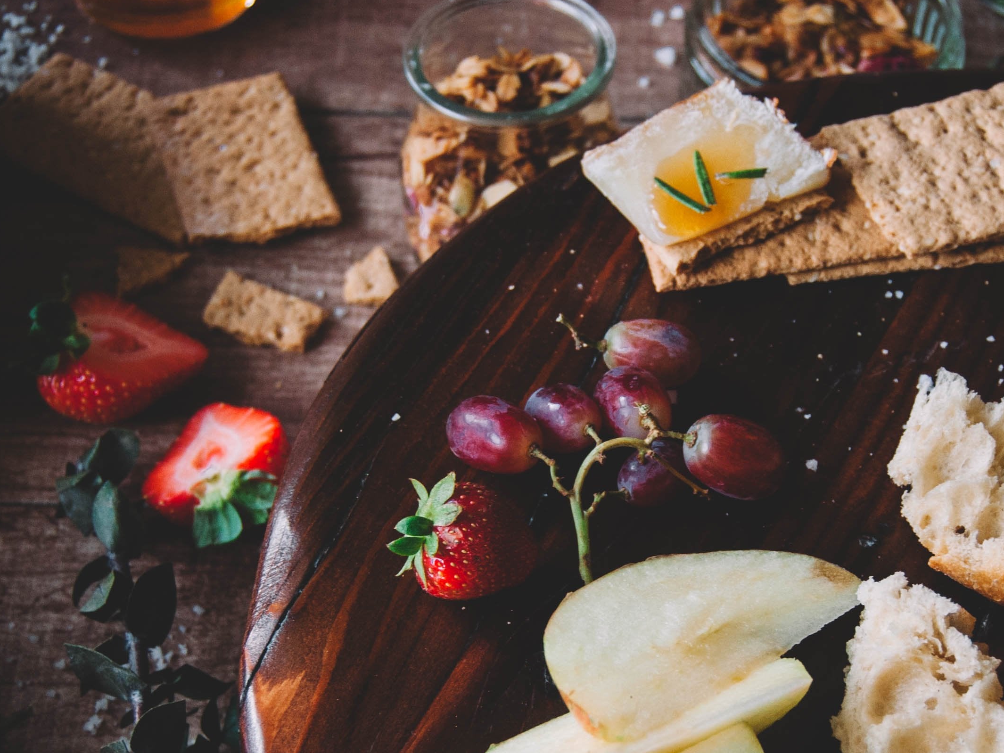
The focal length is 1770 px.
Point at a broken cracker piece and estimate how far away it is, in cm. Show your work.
Pixel: (89, 143)
Opposite edges: (20, 86), (184, 226)
Apparent size = sqrt((184 - 20)^2 + (226 - 86)^2) = 216 px
Actual size ≈ 6.5 cm
Distance from the camera = focal length * actual size / apparent size = 1770 * 6.5 / 216 = 53.3 cm
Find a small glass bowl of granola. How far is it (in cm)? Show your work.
Pixel: (820, 10)
Opposite edges: (688, 15), (959, 5)
Apparent size = sqrt((959 - 688)^2 + (15 - 5)^2) = 271 px
Actual size ≈ 8.3 cm
Distance from the camera = focal length * actual size / apparent size = 1770 * 8.3 / 271 = 54.2 cm
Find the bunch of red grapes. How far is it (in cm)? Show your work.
Pixel: (625, 425)
Opposite edges: (451, 414), (773, 436)
Apparent size = sqrt((773 - 451)^2 + (436 - 414)^2) = 323 px
Actual size ≈ 7.6 cm
Distance from the camera = focal length * actual size / apparent size = 1770 * 7.6 / 323 = 41.6 cm
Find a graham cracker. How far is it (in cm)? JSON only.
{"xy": [962, 168], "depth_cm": 46.1}
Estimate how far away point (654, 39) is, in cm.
57.9
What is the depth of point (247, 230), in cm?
52.0
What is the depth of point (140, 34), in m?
0.561
